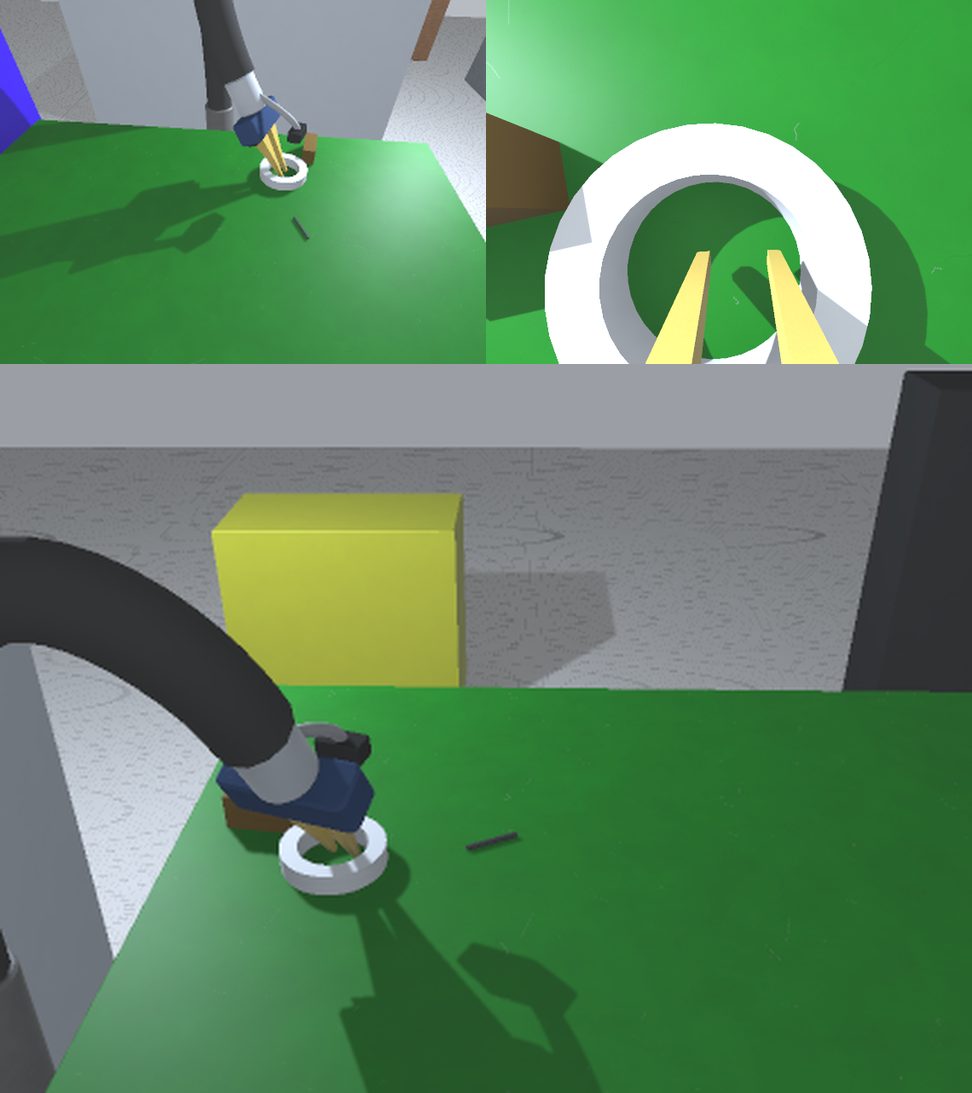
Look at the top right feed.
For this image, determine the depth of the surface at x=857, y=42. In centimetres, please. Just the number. 12.5
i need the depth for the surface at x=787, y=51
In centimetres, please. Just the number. 12.6
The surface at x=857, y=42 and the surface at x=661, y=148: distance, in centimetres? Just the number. 10.5
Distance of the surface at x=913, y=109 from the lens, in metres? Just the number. 0.121
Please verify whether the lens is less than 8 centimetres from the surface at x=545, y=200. nope
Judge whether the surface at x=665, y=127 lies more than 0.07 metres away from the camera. yep
